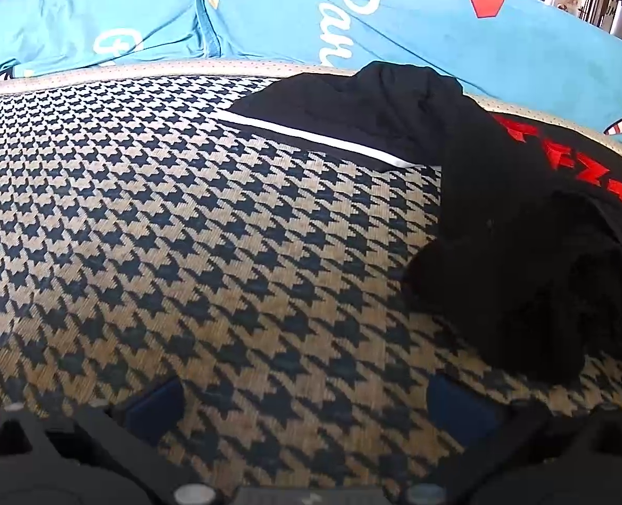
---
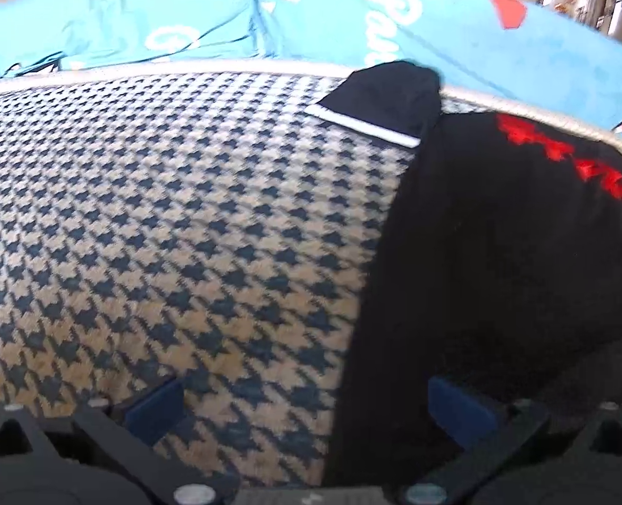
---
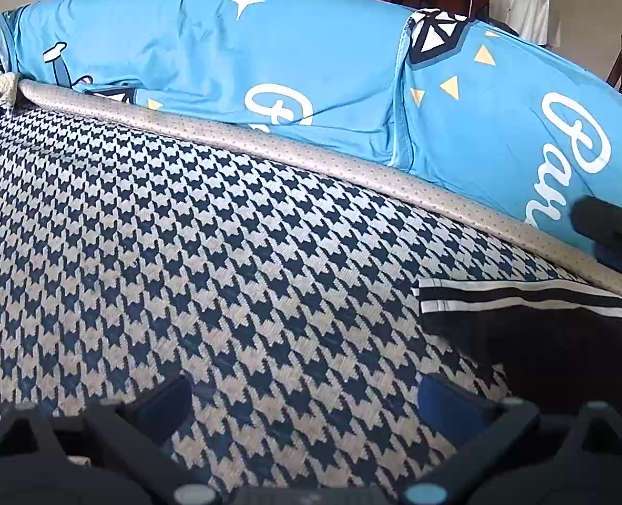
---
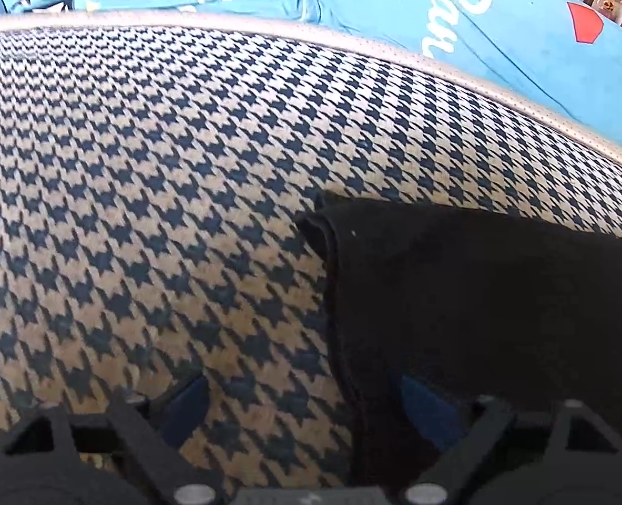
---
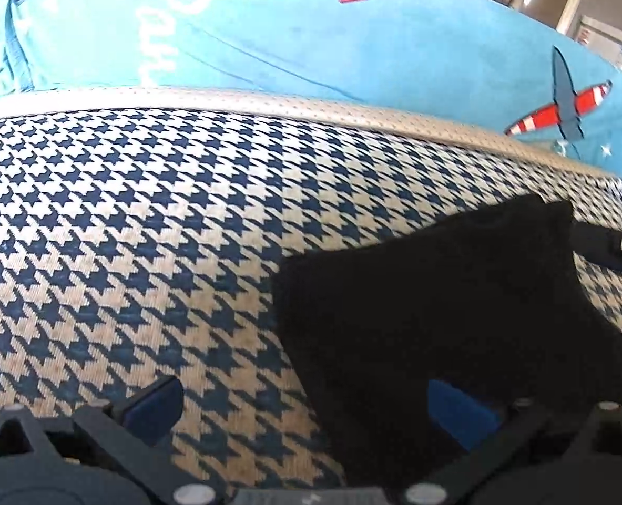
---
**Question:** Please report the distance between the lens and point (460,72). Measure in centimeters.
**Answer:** 37.6 cm.

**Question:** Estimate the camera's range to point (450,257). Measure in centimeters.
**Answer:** 19.4 cm.

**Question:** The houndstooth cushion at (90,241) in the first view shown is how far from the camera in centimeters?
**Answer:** 21.2 cm.

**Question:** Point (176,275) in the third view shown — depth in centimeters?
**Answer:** 26.1 cm.

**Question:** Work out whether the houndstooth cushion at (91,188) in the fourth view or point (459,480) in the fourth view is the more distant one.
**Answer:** The houndstooth cushion at (91,188) in the fourth view.

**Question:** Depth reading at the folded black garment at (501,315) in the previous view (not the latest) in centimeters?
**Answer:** 19.6 cm.

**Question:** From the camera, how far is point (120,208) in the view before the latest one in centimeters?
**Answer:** 21.0 cm.

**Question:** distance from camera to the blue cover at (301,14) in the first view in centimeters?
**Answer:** 40.1 cm.

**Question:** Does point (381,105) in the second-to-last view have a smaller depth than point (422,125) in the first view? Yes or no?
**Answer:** No.

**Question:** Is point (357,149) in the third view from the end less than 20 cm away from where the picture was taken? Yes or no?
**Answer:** No.

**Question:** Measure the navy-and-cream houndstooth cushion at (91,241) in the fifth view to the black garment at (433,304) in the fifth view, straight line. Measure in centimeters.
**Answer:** 19.5 cm.

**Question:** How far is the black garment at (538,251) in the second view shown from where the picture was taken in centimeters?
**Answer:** 22.8 cm.

